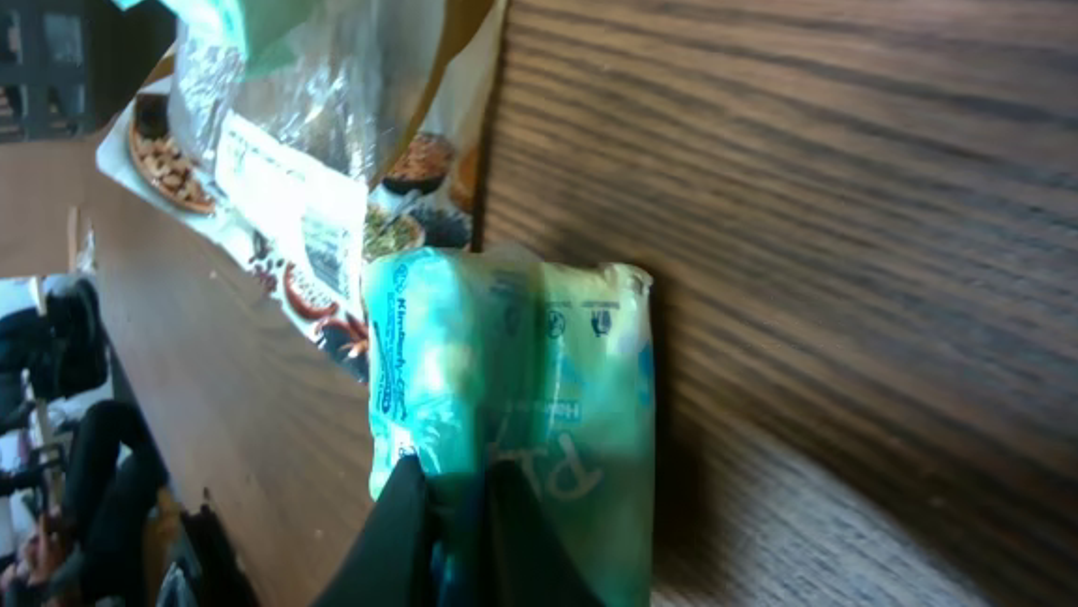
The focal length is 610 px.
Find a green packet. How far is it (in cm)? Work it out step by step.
Pixel: (511, 375)
Opposite edges: (371, 426), (652, 426)
Size in pixels = 652 - 371 = 281 px
Physical size ≈ 4.5 cm
Distance from the camera = focal length * physical size / size in pixels = 610 * 4.5 / 281 = 9.8 cm
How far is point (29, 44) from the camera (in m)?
0.269
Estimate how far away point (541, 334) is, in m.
0.097
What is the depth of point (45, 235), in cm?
65.9
